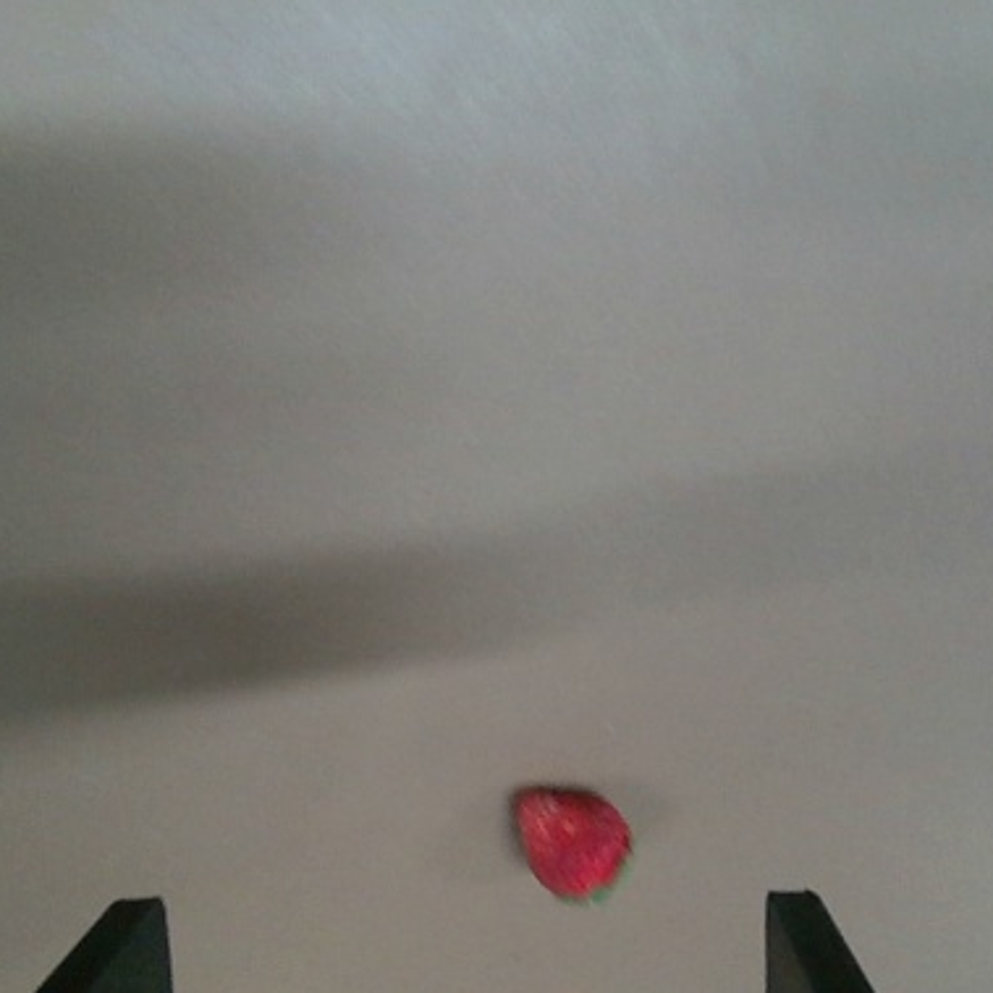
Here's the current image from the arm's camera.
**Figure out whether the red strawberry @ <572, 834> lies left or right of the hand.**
right

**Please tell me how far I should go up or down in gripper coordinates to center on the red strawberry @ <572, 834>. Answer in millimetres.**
down 43 millimetres

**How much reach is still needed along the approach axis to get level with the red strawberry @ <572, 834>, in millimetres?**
roughly 132 millimetres

